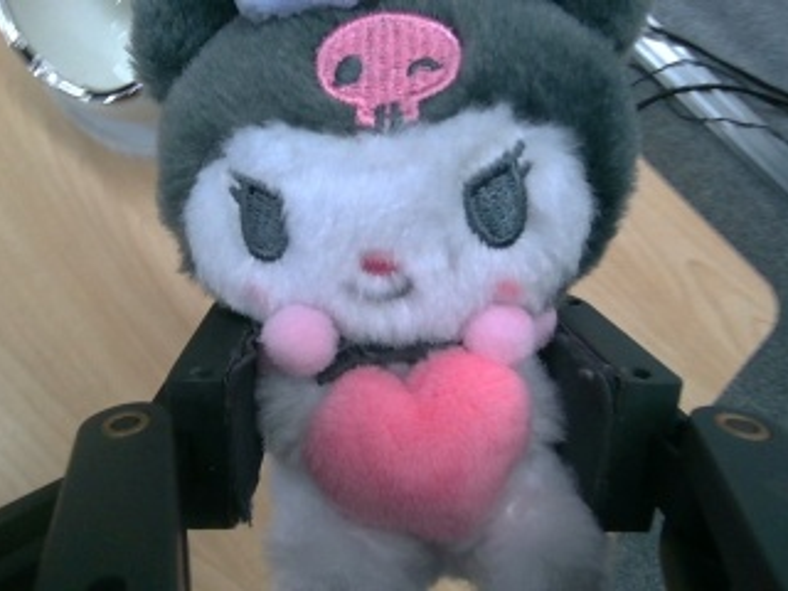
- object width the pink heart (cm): 2.6
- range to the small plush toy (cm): 7.1
